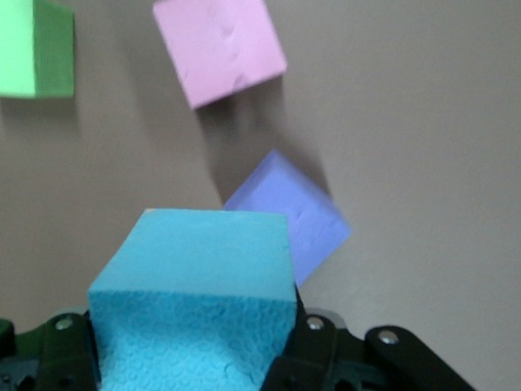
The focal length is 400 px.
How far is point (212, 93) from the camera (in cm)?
23.0
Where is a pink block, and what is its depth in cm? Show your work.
Pixel: (216, 28)
Opposite edges: (170, 55), (268, 16)
Size in pixels = √((268 − 170)² + (55 − 16)²) = 105 px
Real size ≈ 5.9 cm
Depth = focal length × real size ÷ size in pixels = 400 × 5.9 ÷ 105 = 22.5 cm
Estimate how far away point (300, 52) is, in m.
0.280
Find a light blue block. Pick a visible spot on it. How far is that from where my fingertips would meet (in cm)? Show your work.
Where the fingertips would meet: at (207, 299), depth ≈ 16.4 cm
Light blue block: at (193, 304), depth ≈ 10.7 cm
Forward = object depth − fingertip depth = 10.7 − 16.4 = -5.7 cm
Right of the fingertips ≈ 0.0 cm
Down from the fingertips ≈ -2.0 cm
Straight-line distance = √(forward² + right² + down²) = √((-5.7)² + 0.0² + (-2.0)²) = 6.0 cm
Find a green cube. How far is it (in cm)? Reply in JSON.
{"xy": [2, 38], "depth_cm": 22.9}
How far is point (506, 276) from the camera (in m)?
0.300
